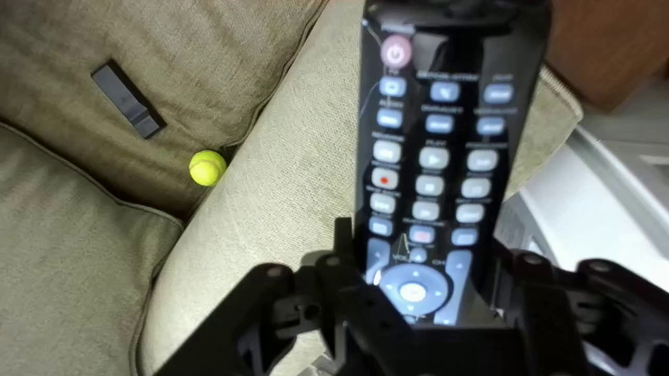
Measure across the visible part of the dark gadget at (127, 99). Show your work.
True size: about 4.8 cm
Endpoints: (117, 108), (139, 90)
Size in pixels = sqrt((139 - 117)^2 + (108 - 90)^2) = 28 px
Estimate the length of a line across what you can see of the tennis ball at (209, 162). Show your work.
True size: about 6.6 cm
Endpoints: (196, 182), (217, 152)
Size in pixels = sqrt((217 - 196)^2 + (182 - 152)^2) = 37 px
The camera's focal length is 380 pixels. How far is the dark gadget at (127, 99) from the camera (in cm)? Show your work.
Depth = focal length * true size / size in pixels = 380 * 4.8 / 28 = 65.1 cm
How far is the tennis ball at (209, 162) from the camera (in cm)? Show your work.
Depth = focal length * true size / size in pixels = 380 * 6.6 / 37 = 67.8 cm
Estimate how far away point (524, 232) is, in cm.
53.6
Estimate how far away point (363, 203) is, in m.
0.136
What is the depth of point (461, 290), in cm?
14.5
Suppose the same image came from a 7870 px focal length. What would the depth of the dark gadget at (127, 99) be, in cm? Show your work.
Depth = focal length * true size / size in pixels = 7870 * 4.8 / 28 = 1349.1 cm
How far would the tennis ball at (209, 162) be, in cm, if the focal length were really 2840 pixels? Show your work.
Depth = focal length * true size / size in pixels = 2840 * 6.6 / 37 = 506.6 cm
